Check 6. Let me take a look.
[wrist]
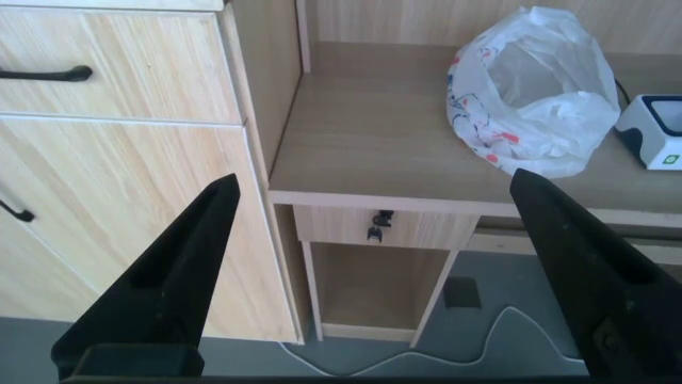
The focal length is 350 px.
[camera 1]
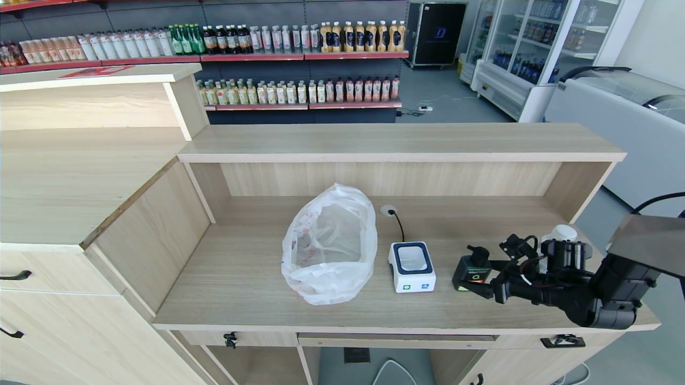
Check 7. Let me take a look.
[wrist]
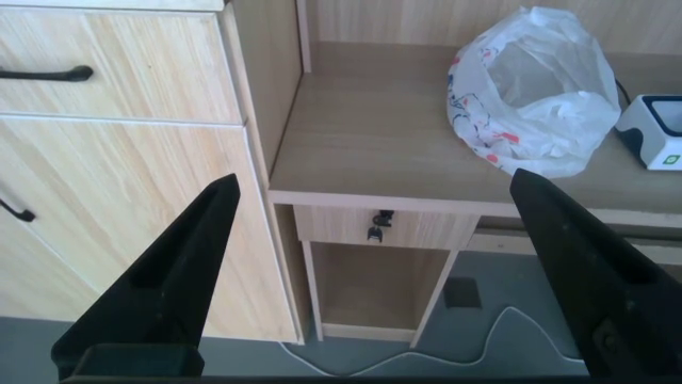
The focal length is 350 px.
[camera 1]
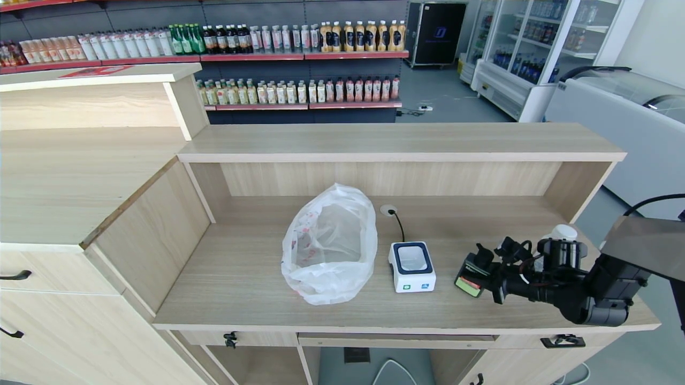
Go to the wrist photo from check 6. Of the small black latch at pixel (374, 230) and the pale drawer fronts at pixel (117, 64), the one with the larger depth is the small black latch.
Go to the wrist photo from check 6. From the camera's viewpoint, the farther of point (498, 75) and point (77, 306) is point (77, 306).
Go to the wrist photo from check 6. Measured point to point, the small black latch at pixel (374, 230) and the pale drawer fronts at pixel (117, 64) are 388 mm apart.
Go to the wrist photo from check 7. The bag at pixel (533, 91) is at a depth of 624 mm.
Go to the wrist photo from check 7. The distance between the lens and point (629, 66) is 714 mm.
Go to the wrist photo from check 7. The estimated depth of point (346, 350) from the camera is 1001 mm.
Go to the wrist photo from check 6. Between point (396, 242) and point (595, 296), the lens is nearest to point (595, 296).
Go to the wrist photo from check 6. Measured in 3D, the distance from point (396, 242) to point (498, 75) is 345 mm.
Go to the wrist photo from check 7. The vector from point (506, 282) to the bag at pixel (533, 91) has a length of 689 mm.
